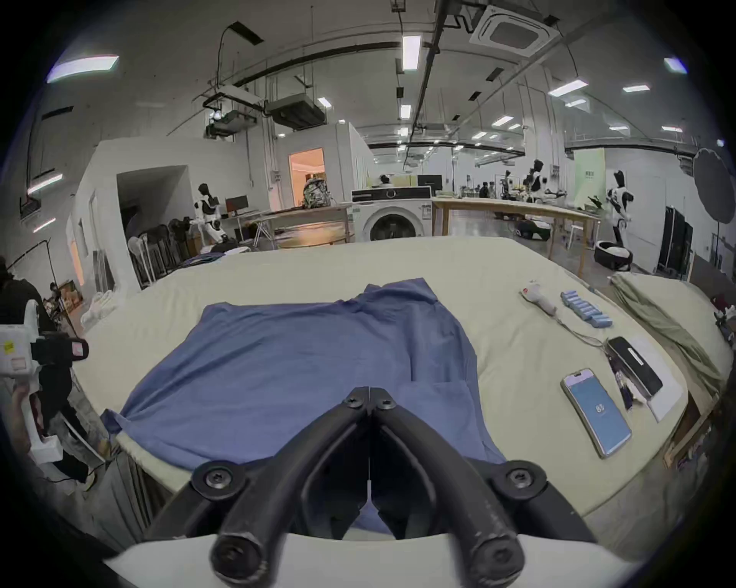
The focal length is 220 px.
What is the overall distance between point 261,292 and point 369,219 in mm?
1135

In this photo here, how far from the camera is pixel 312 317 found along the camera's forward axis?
1.590 feet

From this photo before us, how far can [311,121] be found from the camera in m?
4.772

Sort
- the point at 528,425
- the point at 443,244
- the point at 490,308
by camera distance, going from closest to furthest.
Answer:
the point at 528,425
the point at 490,308
the point at 443,244

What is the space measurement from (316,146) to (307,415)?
23.177 feet

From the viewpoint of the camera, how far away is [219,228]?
3385 millimetres

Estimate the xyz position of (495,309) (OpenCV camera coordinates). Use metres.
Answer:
(0.288, 0.035, 0.440)

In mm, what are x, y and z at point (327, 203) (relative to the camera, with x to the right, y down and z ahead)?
(-349, -777, 1743)

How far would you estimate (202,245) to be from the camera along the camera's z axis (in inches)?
162.86

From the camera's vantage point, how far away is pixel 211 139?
12.323 ft

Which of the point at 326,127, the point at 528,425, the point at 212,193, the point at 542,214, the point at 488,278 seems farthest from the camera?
the point at 326,127

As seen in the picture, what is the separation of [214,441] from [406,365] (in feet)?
1.014

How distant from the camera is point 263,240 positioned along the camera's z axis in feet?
16.199

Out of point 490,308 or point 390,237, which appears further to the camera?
point 390,237

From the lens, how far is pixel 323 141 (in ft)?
17.583

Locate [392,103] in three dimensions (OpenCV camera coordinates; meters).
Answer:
(0.952, -7.354, 6.253)

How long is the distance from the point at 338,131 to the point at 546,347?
702.7 cm

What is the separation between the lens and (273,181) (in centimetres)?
563.8

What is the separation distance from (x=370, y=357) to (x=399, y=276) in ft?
1.173

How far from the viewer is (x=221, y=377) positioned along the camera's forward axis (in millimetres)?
320

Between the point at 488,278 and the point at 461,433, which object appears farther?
the point at 488,278

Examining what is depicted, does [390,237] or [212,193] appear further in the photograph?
[212,193]

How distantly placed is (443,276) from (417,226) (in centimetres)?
104.5
